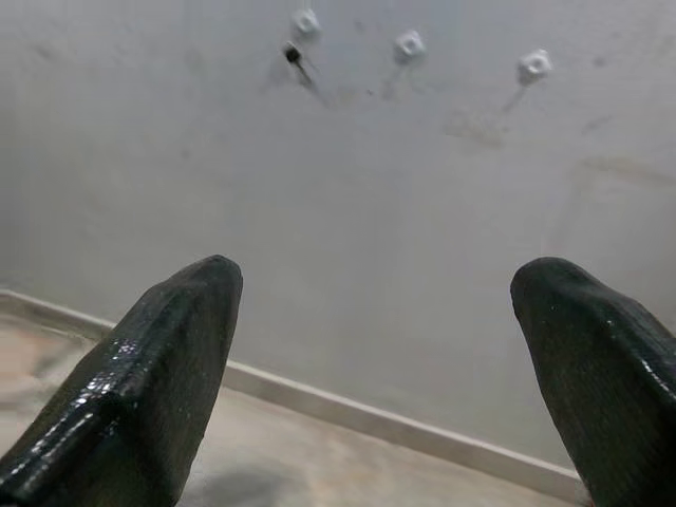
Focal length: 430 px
Q: what is distance of pixel (148, 147) to the camera
Options: 101.6cm | 220.4cm | 21.6cm | 46.8cm
A: 101.6cm
Q: Report the depth value at pixel (459, 89).
Options: 49.5cm | 82.9cm | 139.0cm
A: 82.9cm
Q: From the camera, how far is pixel (258, 158)?
Options: 29.0cm | 95.9cm | 52.7cm | 16.0cm
A: 95.9cm
Q: Tell me the distance from the viewpoint to pixel (664, 269).
Options: 60.6cm | 85.1cm
A: 85.1cm
Q: What's the range from the camera to pixel (105, 89)?
Options: 98.9cm | 167.9cm | 34.3cm | 58.2cm
A: 98.9cm
Q: For the log: distance between pixel (258, 158) and pixel (502, 182)?
Options: 26.7cm | 13.5cm | 52.5cm | 103.5cm
A: 52.5cm
Q: Say the depth of pixel (395, 162).
Options: 89.5cm | 63.5cm
A: 89.5cm
Q: How much distance separates the camera from pixel (502, 182)?
Options: 32.2cm | 86.5cm | 19.7cm | 52.8cm
A: 86.5cm
